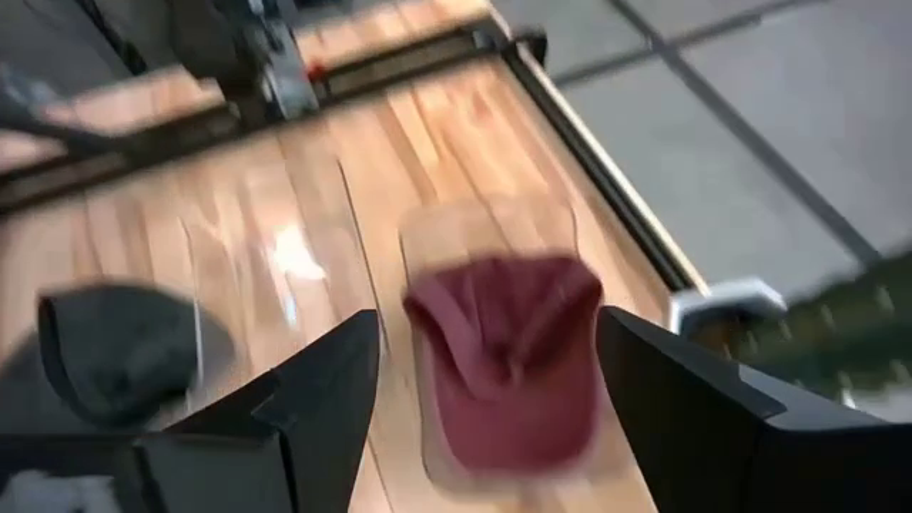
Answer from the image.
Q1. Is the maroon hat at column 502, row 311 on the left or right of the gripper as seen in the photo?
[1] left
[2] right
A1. [2] right

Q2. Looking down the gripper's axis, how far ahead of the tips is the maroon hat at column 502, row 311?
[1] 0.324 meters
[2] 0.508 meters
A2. [1] 0.324 meters

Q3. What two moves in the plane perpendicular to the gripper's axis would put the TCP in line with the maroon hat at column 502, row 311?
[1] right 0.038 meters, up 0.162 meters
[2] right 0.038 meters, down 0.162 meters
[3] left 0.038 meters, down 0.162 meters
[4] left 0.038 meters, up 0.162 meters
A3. [2] right 0.038 meters, down 0.162 meters

